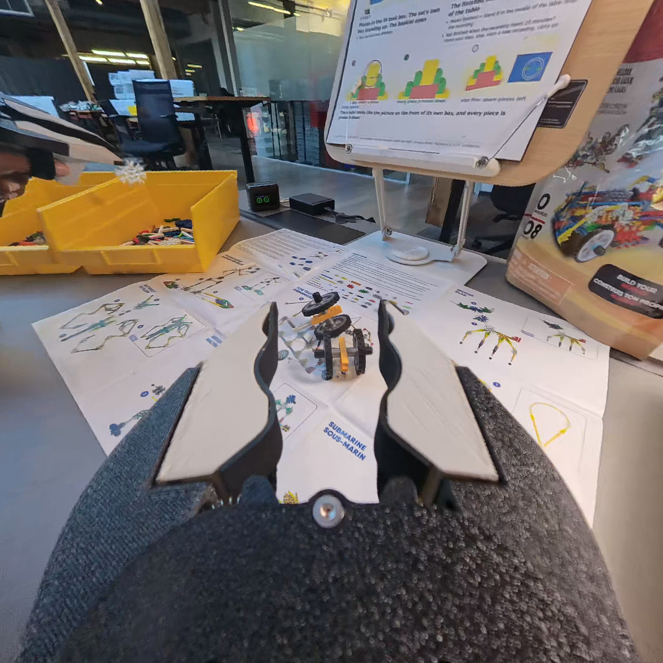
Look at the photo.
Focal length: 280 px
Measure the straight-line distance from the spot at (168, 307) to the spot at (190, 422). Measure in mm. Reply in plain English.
The vector from the spot at (168, 307) to the spot at (190, 422) has a length of 360 mm.
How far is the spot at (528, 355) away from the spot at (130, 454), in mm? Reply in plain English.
The segment joining the spot at (528, 355) and the spot at (130, 454) has a length of 349 mm.
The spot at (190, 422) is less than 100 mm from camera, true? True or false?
true
